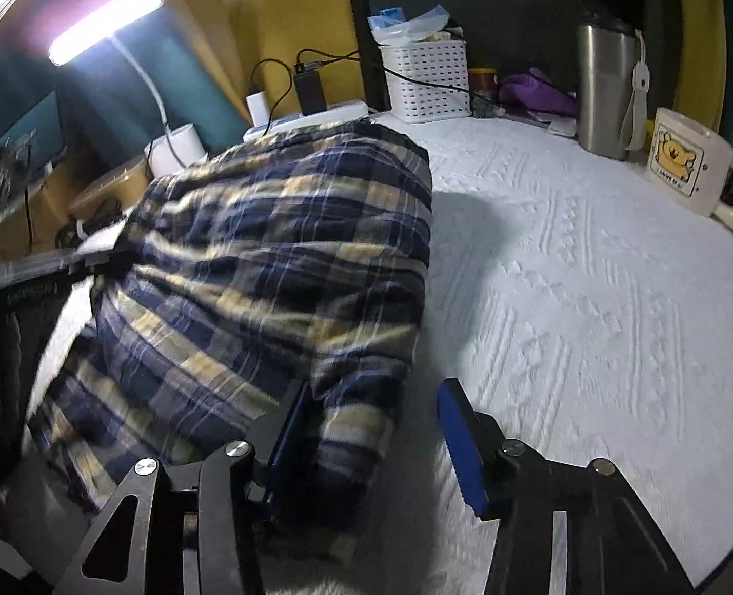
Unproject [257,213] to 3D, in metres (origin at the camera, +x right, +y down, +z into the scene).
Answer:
(-0.058, -0.045, 0.159)

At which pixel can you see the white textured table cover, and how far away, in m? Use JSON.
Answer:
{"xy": [583, 291], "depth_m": 0.145}

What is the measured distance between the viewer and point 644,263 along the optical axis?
0.148 metres

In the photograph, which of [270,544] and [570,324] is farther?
[570,324]

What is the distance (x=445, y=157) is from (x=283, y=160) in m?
0.168

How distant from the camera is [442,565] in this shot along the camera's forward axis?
77 millimetres

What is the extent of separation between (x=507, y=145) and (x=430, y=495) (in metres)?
0.324

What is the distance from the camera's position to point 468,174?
0.815ft

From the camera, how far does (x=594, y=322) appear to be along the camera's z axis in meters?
0.131

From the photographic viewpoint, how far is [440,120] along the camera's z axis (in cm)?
36.6

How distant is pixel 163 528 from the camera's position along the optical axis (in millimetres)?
48

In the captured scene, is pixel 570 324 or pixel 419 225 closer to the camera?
pixel 570 324

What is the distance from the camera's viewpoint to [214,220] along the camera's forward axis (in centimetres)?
17.3

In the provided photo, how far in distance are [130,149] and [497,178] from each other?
573mm

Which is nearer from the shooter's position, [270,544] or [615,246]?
[270,544]

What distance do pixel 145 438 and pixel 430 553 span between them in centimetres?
13.4

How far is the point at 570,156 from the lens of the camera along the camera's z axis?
10.07 inches

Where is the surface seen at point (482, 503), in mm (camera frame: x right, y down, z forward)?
(28, 50, 61)
